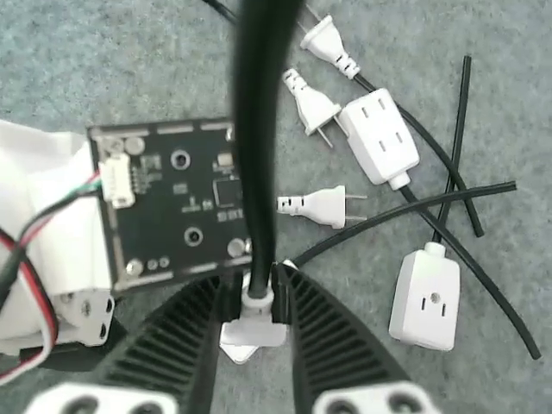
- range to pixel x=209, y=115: 23.0 cm
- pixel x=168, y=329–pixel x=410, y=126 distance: 20.5 cm
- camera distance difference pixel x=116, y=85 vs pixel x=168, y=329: 13.0 cm
